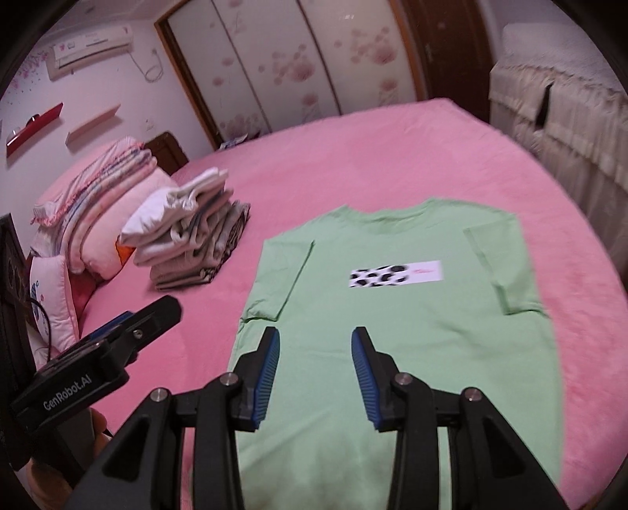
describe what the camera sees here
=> A black two-jaw gripper faces a light green t-shirt spread on a pink bed, with a stack of folded cloth and pillows to the left and a wardrobe with floral doors behind.
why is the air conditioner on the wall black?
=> It isn't black, the air conditioner on the wall is white.
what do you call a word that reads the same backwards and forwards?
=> a palindrome
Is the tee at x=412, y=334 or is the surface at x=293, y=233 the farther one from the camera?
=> the surface at x=293, y=233
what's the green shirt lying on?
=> The green shirt is lying on the pink bed cover.
